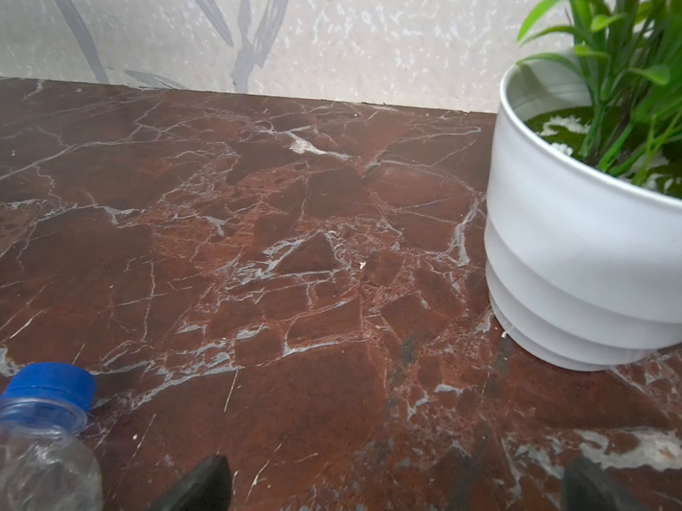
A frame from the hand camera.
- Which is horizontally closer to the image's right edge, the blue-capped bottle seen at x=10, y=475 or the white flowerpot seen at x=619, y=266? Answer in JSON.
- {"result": "the white flowerpot"}
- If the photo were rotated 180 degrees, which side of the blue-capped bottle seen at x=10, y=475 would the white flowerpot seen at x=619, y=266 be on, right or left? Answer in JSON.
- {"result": "left"}
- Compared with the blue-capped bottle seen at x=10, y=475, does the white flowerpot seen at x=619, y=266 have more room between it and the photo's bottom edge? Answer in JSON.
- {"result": "yes"}
